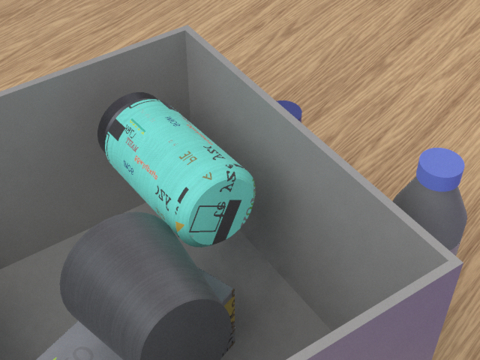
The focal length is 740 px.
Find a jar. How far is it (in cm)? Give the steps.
Position in the image: (176, 169)
Opposite edges: (143, 198), (205, 136)
Size in pixels = sqrt((205 - 143)^2 + (198 - 136)^2) = 88 px
Actual size: about 6.0 cm
Distance = focal length * actual size / size in pixels = 740 * 6.0 / 88 = 50.5 cm
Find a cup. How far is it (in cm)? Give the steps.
Position in the image: (143, 292)
Opposite edges: (94, 334), (196, 265)
Size in pixels = sqrt((196 - 94)^2 + (334 - 265)^2) = 123 px
Actual size: about 7.4 cm
Distance = focal length * actual size / size in pixels = 740 * 7.4 / 123 = 44.5 cm
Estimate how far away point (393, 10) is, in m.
0.934
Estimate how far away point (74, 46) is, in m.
0.874
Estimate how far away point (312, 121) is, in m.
0.774
